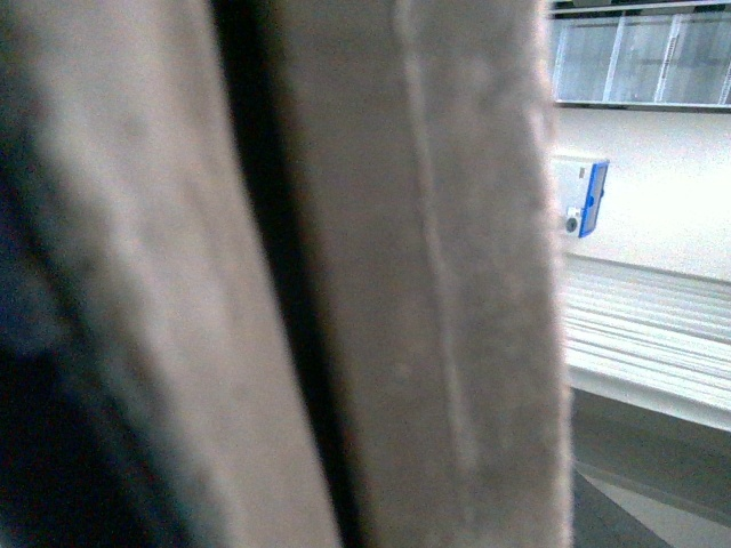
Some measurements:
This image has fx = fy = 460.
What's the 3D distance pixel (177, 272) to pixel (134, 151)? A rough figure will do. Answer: 15 mm
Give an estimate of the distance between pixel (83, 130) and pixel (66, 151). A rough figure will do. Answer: 3 mm
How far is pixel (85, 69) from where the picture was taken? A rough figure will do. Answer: 52 mm
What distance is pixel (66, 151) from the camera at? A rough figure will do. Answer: 52 mm
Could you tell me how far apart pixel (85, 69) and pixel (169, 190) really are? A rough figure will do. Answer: 16 mm
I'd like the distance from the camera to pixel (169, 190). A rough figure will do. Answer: 57 mm
